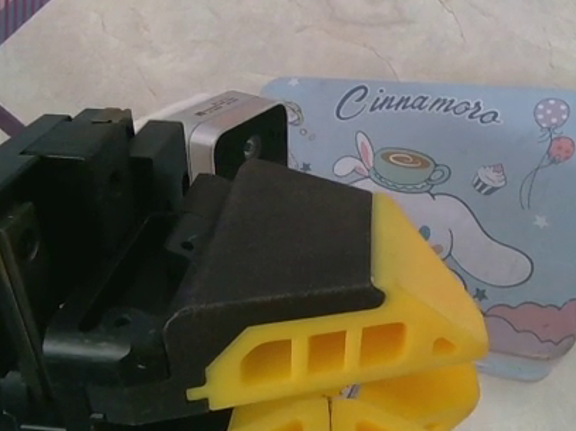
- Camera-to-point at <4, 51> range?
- 21.2 inches.
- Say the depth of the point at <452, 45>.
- 15.0 inches.
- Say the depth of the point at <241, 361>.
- 3.9 inches.
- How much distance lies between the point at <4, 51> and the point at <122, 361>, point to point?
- 21.1 inches.
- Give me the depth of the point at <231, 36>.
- 17.8 inches.
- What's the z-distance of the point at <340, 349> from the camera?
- 4.2 inches.
